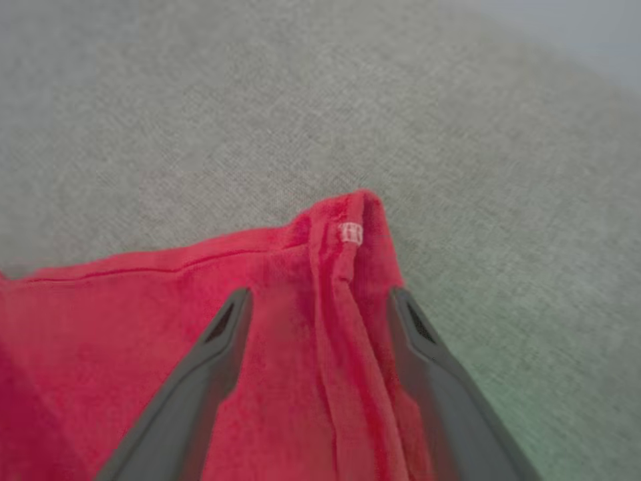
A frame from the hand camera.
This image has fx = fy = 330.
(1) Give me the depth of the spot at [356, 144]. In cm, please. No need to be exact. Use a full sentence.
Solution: Measured from the camera, the spot at [356, 144] is 15 cm away.
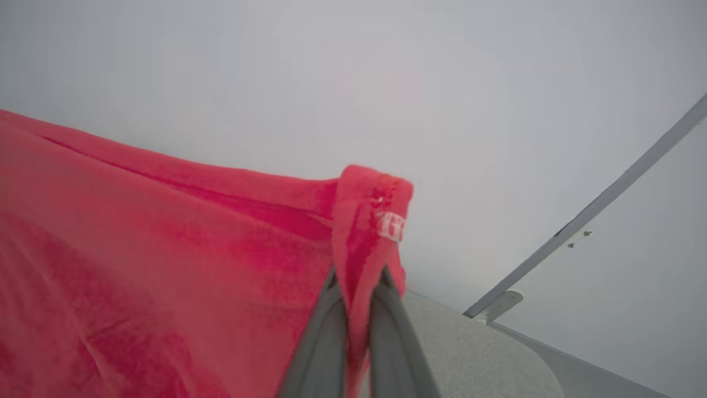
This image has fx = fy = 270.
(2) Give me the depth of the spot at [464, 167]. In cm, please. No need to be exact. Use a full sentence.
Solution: Measured from the camera, the spot at [464, 167] is 42 cm away.
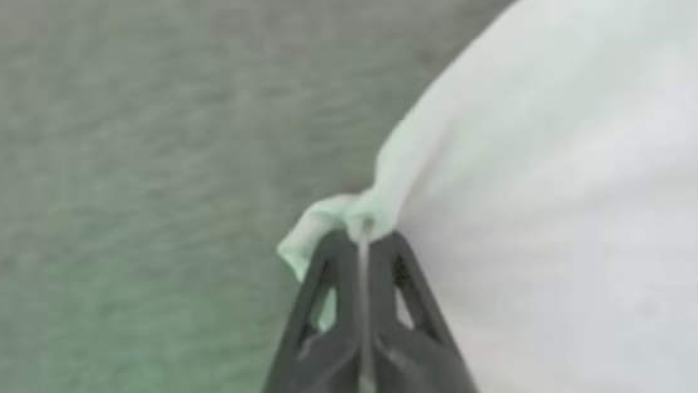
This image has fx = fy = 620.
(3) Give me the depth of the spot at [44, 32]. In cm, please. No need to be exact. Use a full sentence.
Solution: Measured from the camera, the spot at [44, 32] is 10 cm away.
